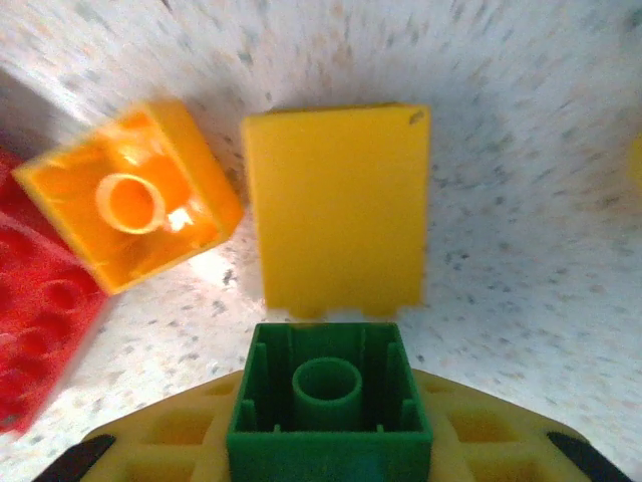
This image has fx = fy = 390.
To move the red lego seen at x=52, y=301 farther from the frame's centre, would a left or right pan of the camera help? right
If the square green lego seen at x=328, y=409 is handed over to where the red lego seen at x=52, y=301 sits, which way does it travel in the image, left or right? left
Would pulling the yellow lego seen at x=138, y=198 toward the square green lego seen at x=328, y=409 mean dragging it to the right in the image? yes
